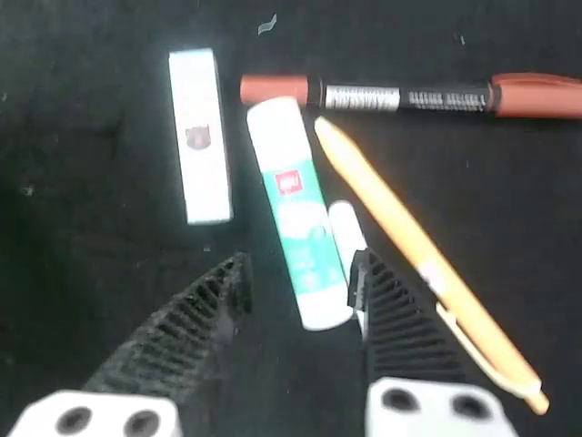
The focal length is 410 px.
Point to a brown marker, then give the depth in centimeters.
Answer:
[409,94], 16.6 centimeters

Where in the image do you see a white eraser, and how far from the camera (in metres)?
(200, 137), 0.152 metres

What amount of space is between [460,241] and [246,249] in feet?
0.29

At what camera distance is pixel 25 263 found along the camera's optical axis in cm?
16.7

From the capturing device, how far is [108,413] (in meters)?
0.08

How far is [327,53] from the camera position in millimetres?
165

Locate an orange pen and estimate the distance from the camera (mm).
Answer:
(409, 245), 159 mm

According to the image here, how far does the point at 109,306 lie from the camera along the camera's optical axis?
0.552 feet

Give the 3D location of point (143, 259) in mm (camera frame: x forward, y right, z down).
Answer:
(168, -58, 18)

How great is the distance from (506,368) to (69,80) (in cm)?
20.4

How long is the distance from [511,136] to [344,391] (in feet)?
0.41

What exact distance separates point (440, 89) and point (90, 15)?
0.465 feet

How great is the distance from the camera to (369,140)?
0.545 ft

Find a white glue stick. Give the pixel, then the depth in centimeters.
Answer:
(296, 236), 15.1 centimeters

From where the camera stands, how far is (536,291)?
0.558 feet

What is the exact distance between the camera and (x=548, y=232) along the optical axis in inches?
6.64

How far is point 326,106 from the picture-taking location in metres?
0.17

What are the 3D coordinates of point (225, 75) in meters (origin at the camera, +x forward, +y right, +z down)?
(0.165, -0.024, -0.055)
